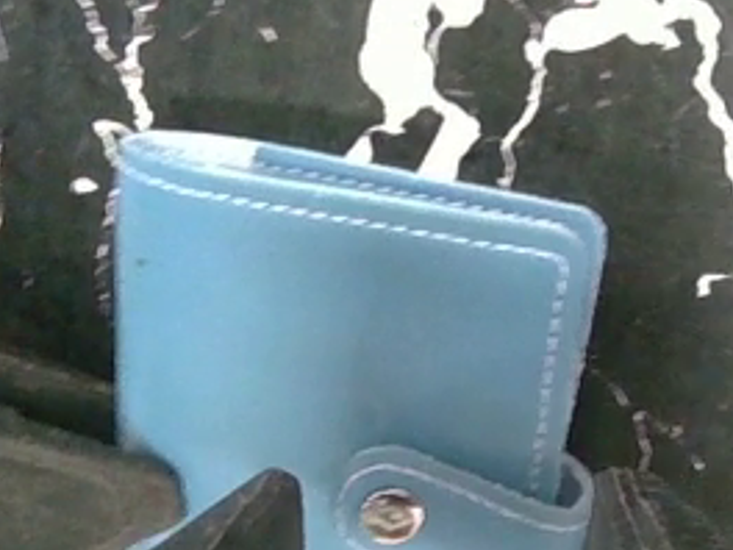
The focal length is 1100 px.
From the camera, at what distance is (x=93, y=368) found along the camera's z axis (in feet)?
0.68

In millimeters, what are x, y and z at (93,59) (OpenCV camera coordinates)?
(-44, -35, 188)

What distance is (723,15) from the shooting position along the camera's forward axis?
154 millimetres

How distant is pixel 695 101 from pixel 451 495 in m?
0.07

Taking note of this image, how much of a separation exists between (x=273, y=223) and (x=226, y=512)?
0.05 metres

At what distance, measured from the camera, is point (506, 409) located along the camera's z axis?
161 millimetres

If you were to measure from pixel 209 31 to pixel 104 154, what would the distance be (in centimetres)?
2.9

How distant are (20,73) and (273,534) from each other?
0.10 metres

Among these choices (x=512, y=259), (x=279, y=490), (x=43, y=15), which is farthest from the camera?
(x=43, y=15)

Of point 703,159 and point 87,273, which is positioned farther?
point 87,273

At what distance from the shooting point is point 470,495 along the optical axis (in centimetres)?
16.6

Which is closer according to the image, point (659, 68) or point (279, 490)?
point (279, 490)

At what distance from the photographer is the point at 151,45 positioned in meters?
0.18

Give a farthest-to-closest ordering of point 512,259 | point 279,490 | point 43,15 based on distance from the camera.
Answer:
point 43,15, point 512,259, point 279,490

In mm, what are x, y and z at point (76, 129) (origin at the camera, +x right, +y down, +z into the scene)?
(-48, -24, 193)

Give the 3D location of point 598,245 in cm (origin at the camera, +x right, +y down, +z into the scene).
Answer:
(3.2, -0.4, 15.0)

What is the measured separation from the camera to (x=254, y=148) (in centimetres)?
16.8

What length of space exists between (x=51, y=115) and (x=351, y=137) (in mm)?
53

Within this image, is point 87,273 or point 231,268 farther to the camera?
point 87,273

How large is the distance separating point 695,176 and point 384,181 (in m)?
0.05

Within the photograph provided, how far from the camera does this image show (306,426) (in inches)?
6.88

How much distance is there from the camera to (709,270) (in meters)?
0.17

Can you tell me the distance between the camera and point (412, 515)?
169 mm
